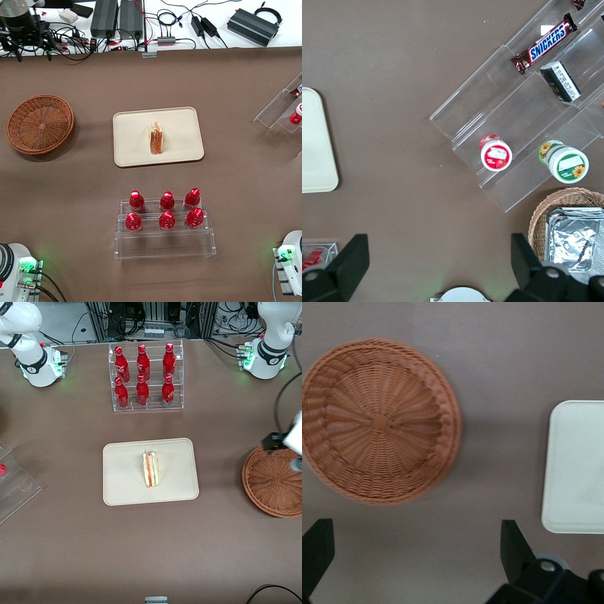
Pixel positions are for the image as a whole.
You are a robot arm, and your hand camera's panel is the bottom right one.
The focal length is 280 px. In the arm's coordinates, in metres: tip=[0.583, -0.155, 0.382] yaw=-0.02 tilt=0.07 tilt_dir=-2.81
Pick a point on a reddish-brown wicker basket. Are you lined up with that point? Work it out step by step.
Reddish-brown wicker basket: at (377, 421)
Going straight down, the gripper lands at: (445, 425)
Error right in the picture ≈ -0.126 m
Error up in the picture ≈ 0.002 m
Picture right, in the arm's axes = (cos(yaw), sin(yaw)) = (cos(-0.02), sin(-0.02)) = (1.000, -0.020)
Picture up, in the arm's axes = (-sin(yaw), cos(yaw)) = (0.020, 1.000)
Move = error right × picture right + error up × picture up = -0.126 × (1.000, -0.020) + 0.002 × (0.020, 1.000) = (-0.126, 0.005) m
Goal = tip + move = (0.583, -0.155) + (-0.126, 0.005) = (0.457, -0.150) m
Distance to move = √((-0.126)² + 0.005²) = 0.126 m
Lined up (within 0.02 m)? 0.126 ≥ 0.02, so no
